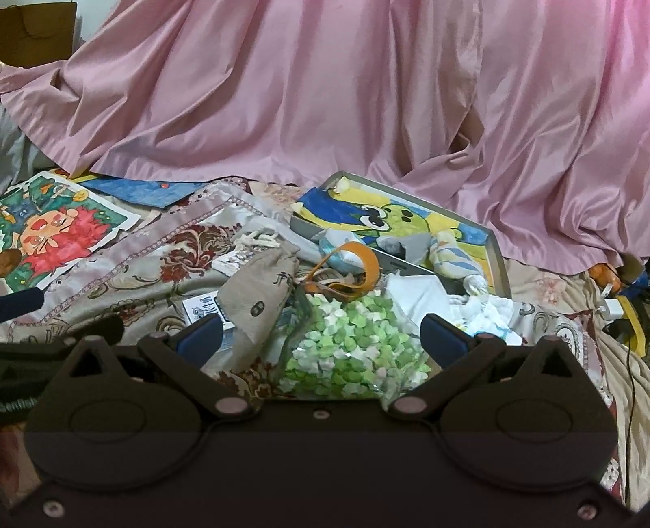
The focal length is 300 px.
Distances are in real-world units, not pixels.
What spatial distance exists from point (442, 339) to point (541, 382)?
0.049 meters

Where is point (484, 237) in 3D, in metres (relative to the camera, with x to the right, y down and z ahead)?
(0.336, -0.022, 0.604)

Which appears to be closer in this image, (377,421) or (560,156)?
(377,421)

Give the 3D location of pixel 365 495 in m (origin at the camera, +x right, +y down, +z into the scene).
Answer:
(0.006, 0.038, 0.036)

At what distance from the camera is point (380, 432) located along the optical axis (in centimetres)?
5.1

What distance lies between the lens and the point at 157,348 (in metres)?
0.075

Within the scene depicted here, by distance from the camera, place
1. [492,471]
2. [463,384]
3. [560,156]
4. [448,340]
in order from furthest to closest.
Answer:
[560,156] > [448,340] > [463,384] > [492,471]

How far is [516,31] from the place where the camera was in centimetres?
46.0

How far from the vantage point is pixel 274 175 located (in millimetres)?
657

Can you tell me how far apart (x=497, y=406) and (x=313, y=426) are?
3.9 centimetres

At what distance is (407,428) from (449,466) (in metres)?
0.013

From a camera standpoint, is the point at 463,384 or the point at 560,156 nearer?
the point at 463,384

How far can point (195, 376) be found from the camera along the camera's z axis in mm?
65

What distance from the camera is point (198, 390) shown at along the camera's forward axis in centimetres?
6.0

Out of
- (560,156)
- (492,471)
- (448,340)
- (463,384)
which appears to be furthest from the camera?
(560,156)

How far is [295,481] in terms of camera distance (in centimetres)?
3.8

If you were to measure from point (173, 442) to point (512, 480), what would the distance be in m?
0.060

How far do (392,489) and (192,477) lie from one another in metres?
0.033

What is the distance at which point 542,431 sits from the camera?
0.041m

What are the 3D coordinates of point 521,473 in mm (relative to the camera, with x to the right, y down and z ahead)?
(33, 38, 33)

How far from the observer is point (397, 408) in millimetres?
56
